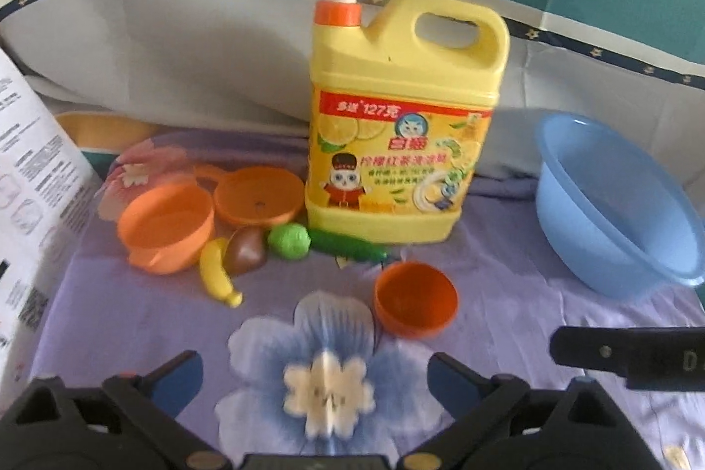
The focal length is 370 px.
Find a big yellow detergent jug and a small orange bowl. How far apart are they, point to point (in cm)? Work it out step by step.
Big yellow detergent jug: at (403, 122), depth ~ 25.0 cm
Small orange bowl: at (414, 300), depth ~ 28.8 cm
Gap across the image ~ 13.4 cm
Depth gap = 28.8 - 25.0 = 3.8 cm
Straight-line distance = sqrt(gap across the image**2 + depth gap**2) = sqrt(13.4**2 + 3.8**2) = 13.9 cm
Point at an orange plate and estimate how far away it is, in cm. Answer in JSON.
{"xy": [259, 196], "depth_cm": 36.2}
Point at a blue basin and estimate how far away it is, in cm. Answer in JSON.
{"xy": [616, 206], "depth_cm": 39.4}
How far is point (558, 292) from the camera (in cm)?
31.1
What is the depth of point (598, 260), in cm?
28.0
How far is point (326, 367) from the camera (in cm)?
26.2
